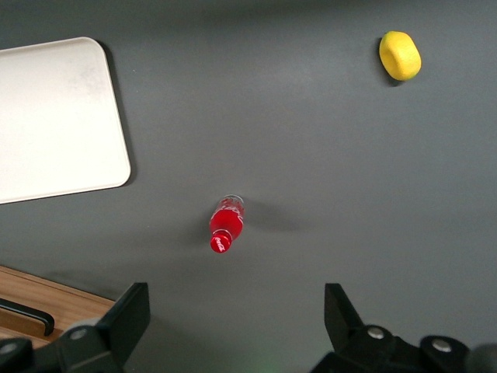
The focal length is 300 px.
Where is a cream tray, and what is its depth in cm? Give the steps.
Position in the image: (54, 116)
Edges: (44, 43), (66, 193)
Span in the image = √((66 − 44)² + (193 − 43)²) = 152 px
True span ≈ 27.5 cm
Depth = focal length × true span ÷ span in the image = 300 × 27.5 ÷ 152 = 54.3 cm
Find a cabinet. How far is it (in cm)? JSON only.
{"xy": [54, 297], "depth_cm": 58.9}
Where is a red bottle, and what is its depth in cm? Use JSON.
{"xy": [226, 224], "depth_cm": 46.2}
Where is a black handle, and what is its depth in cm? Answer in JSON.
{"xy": [28, 310], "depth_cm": 51.2}
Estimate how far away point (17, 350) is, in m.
0.091
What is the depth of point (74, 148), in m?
0.567
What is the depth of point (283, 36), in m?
0.528
